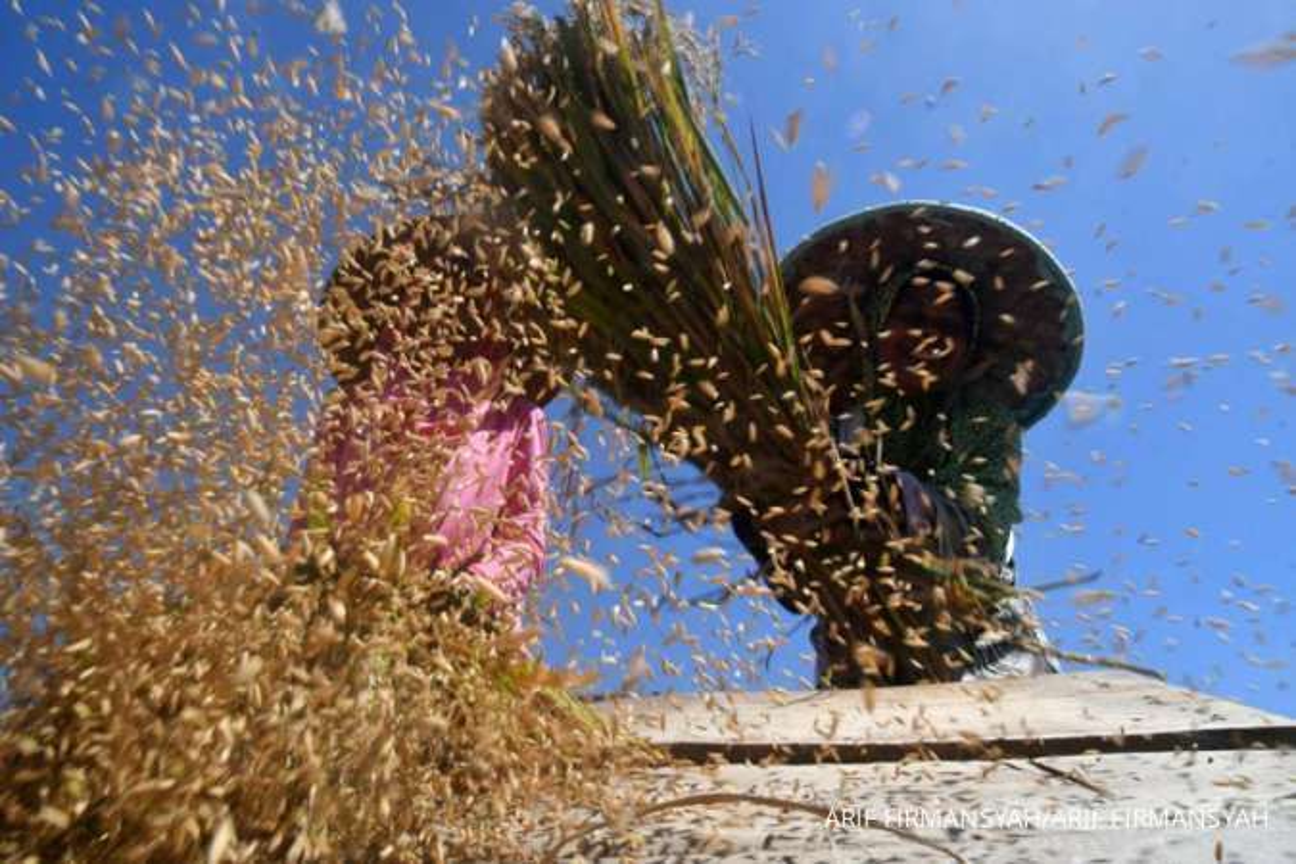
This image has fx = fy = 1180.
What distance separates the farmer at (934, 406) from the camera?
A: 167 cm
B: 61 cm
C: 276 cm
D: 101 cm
A: 167 cm
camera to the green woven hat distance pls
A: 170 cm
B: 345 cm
A: 170 cm
